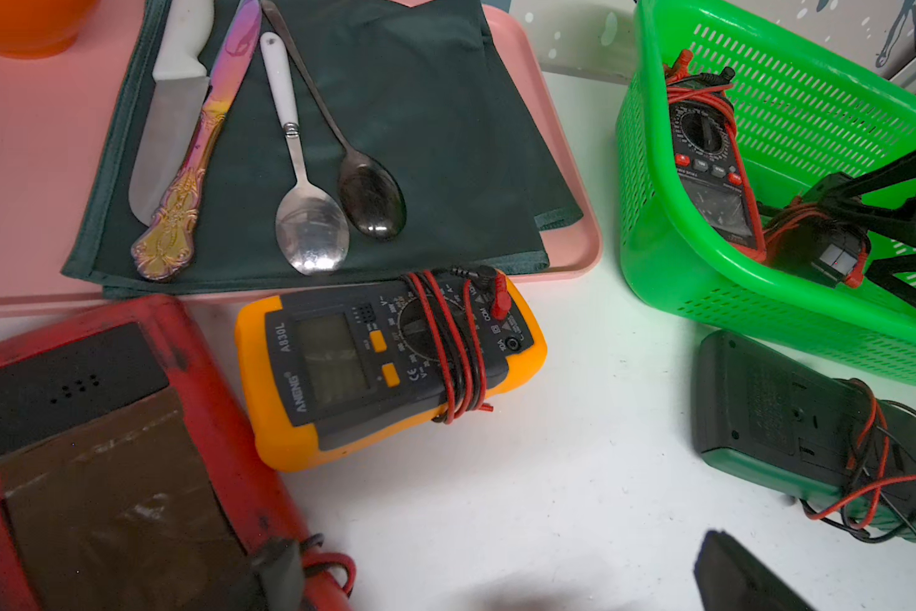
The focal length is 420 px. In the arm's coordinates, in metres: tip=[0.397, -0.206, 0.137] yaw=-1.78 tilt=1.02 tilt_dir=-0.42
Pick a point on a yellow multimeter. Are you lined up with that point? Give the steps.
Yellow multimeter: pixel (343, 380)
Going straight down, the gripper lands at: (418, 560)
Offset right in the picture ≈ -0.045 m
Offset up in the picture ≈ 0.062 m
Picture right, in the arm's axes = (cos(yaw), sin(yaw)) = (cos(-1.78), sin(-1.78)) = (-0.208, -0.978)
Picture up, in the arm's axes = (-sin(yaw), cos(yaw)) = (0.978, -0.208)
Move = offset right × picture right + offset up × picture up = -0.045 × (-0.208, -0.978) + 0.062 × (0.978, -0.208) = (0.070, 0.031) m
Target = tip + move = (0.397, -0.206) + (0.070, 0.031) = (0.467, -0.175) m
Length of the move = √(0.070² + 0.031²) = 0.077 m
Lined up (within 0.02 m)? 0.077 ≥ 0.02, so no
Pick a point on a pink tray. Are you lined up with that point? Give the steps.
Pink tray: pixel (5, 122)
Going straight down, the gripper lands at: (418, 560)
Offset right in the picture ≈ -0.235 m
Offset up in the picture ≈ 0.188 m
Picture right, in the arm's axes = (cos(yaw), sin(yaw)) = (cos(-1.78), sin(-1.78)) = (-0.208, -0.978)
Picture up, in the arm's axes = (-sin(yaw), cos(yaw)) = (0.978, -0.208)
Move = offset right × picture right + offset up × picture up = -0.235 × (-0.208, -0.978) + 0.188 × (0.978, -0.208) = (0.233, 0.191) m
Target = tip + move = (0.397, -0.206) + (0.233, 0.191) = (0.630, -0.015) m
Length of the move = √(0.233² + 0.191²) = 0.301 m
Lined up (within 0.02 m)? 0.301 ≥ 0.02, so no
